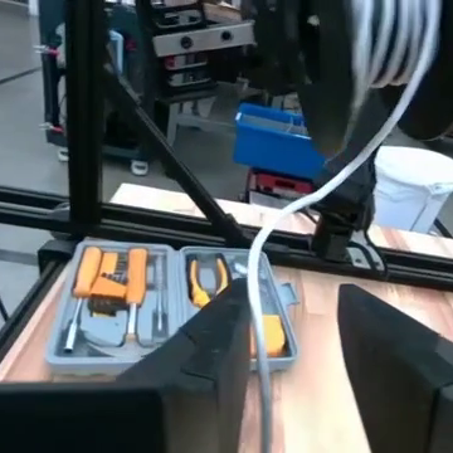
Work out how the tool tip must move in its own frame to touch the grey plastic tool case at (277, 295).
right: 1.2 centimeters, down: 19.5 centimeters, forward: 34.2 centimeters
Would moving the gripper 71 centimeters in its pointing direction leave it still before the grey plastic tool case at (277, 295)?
nope
